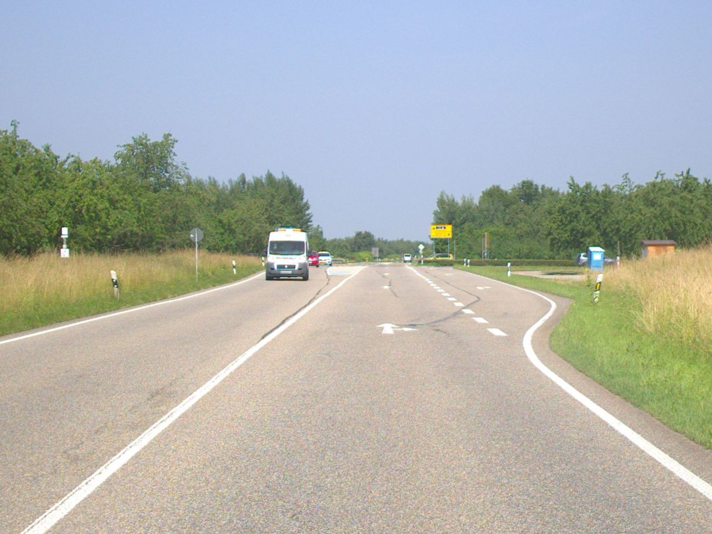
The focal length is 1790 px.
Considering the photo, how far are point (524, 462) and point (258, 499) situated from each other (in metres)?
2.76

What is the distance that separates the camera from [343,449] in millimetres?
13741

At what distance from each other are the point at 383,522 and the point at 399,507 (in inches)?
24.1

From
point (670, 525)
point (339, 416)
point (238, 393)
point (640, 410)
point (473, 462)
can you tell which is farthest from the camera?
point (238, 393)

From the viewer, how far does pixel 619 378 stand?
2108 centimetres

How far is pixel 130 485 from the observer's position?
37.9ft

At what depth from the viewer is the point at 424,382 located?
67.8ft

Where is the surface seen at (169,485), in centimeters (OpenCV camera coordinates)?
(-120, 140, 1153)

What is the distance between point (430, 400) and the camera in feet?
59.9

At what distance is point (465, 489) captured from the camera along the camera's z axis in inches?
451

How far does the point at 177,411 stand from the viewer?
16.5 meters

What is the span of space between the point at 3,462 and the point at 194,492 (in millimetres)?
2105

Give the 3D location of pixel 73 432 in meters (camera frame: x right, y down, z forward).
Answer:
(-2.31, 1.35, 14.70)

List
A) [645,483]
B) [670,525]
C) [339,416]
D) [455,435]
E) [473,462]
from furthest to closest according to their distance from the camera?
1. [339,416]
2. [455,435]
3. [473,462]
4. [645,483]
5. [670,525]

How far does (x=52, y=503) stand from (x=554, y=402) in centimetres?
846

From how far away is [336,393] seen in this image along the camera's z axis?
61.9 ft

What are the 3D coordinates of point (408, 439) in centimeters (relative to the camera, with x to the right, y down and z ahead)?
(43, 139, 1450)

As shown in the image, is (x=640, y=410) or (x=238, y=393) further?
(x=238, y=393)

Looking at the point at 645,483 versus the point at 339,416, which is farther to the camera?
the point at 339,416

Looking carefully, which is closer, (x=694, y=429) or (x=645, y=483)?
(x=645, y=483)

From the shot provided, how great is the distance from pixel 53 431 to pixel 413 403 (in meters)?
4.18

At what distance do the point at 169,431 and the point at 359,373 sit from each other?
7.20 metres

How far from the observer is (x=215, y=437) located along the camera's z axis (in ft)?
47.3
